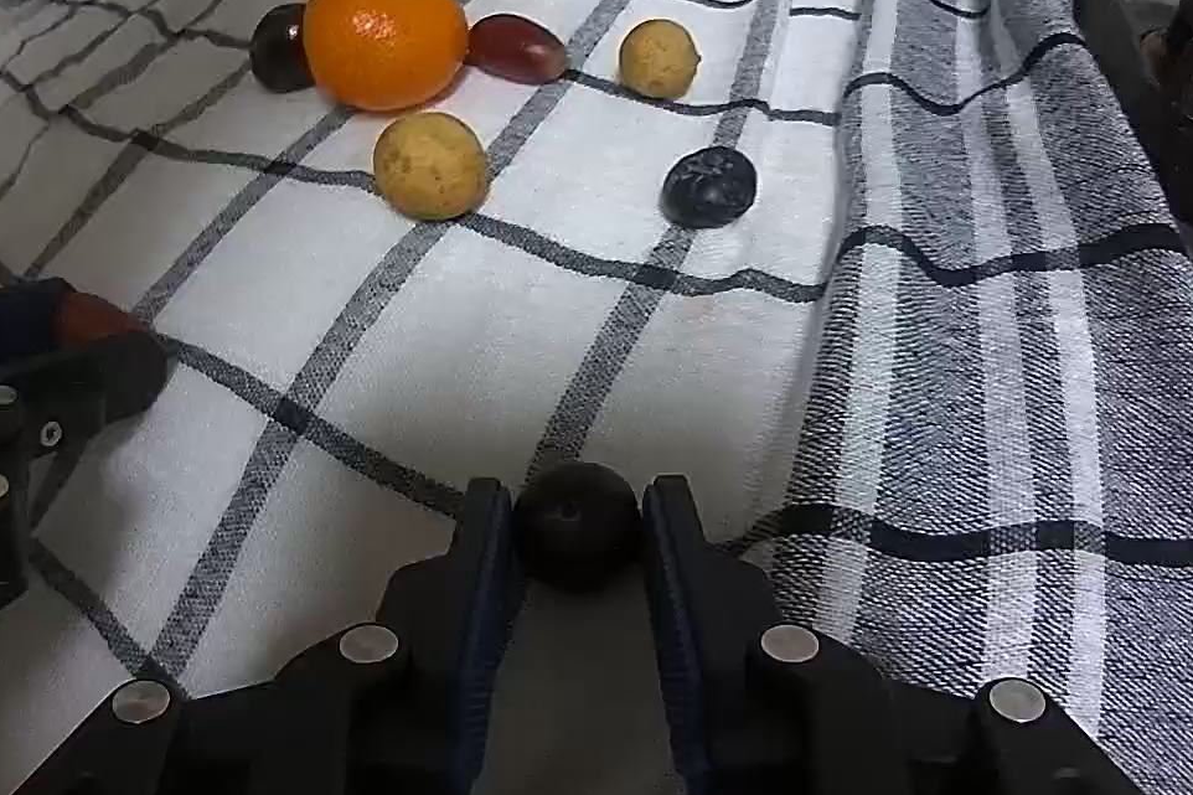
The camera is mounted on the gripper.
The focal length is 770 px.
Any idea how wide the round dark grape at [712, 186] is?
0.022 meters
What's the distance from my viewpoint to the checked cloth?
0.135 meters
